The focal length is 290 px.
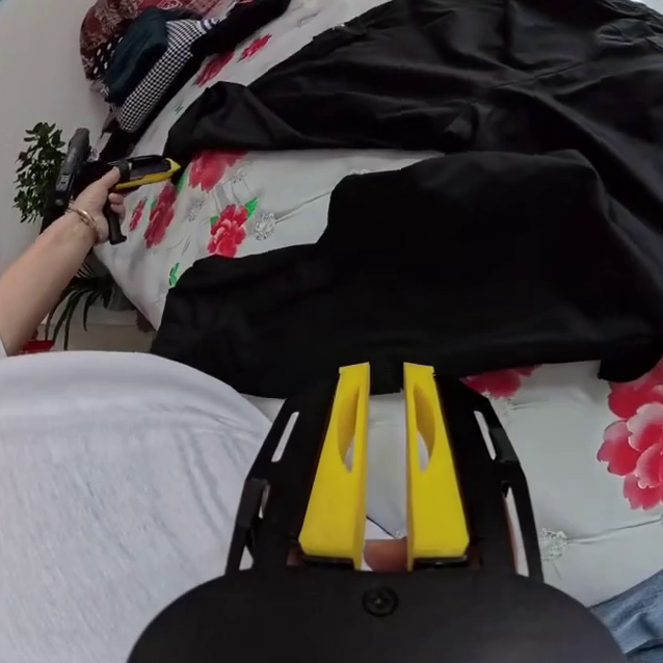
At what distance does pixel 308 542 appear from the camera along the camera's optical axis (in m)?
0.055

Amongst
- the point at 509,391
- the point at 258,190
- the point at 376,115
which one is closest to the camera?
the point at 509,391

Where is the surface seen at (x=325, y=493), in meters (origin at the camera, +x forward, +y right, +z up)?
(0.066, -0.002, -0.040)

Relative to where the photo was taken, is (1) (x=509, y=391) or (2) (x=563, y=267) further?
(1) (x=509, y=391)

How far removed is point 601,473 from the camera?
11.4 centimetres

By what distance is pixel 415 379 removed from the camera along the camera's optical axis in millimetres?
102

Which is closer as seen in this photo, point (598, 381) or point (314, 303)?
point (598, 381)

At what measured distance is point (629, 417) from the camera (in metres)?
0.111

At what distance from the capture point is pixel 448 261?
16.2cm

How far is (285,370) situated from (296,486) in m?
0.173

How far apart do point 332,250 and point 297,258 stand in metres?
0.038

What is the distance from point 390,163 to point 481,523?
0.790 feet

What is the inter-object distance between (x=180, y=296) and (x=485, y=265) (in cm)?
31.2

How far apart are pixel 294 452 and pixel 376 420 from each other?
13.1 cm

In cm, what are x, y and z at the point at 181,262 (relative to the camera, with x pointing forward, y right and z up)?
(36.7, -20.2, 9.6)

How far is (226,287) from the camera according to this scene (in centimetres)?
28.8

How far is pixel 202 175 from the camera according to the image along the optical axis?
37.0cm

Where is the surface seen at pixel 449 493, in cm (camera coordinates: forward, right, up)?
(6.0, 2.9, -3.9)

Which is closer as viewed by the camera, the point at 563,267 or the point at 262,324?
the point at 563,267

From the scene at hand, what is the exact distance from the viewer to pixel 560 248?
0.117 metres

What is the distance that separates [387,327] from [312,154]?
18.8cm

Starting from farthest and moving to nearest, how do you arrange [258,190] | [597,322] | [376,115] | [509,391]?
[258,190] → [376,115] → [509,391] → [597,322]

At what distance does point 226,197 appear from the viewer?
0.326 meters
